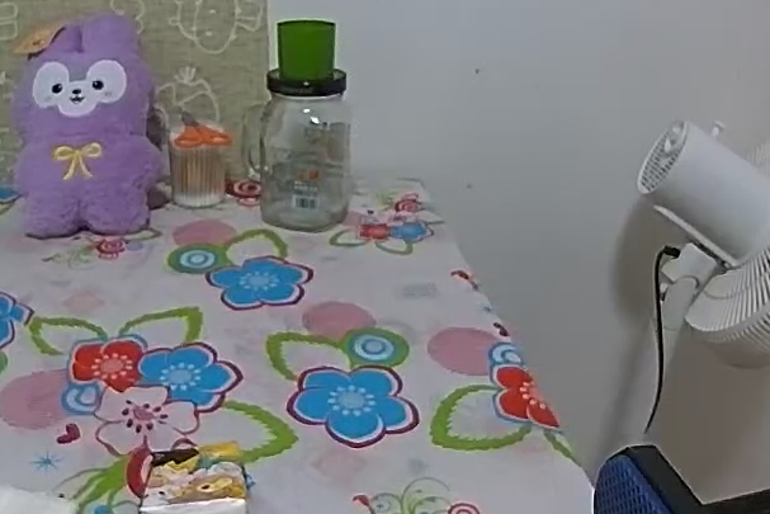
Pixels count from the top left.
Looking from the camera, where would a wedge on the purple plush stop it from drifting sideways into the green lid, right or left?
Right
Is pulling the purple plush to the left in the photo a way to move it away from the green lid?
Yes
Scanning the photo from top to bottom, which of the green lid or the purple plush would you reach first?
The green lid
